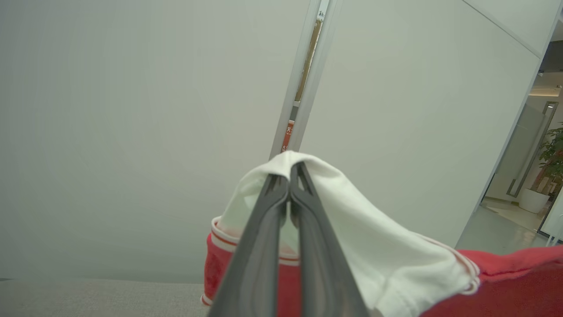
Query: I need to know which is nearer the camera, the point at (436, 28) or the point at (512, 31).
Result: the point at (436, 28)
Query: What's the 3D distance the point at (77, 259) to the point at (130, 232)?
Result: around 173 millimetres
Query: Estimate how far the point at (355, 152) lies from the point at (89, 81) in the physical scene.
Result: around 768 millimetres
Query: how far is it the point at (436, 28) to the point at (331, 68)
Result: around 400 millimetres
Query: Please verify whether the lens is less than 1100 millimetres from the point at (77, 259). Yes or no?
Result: yes
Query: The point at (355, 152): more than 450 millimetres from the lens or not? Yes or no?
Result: yes
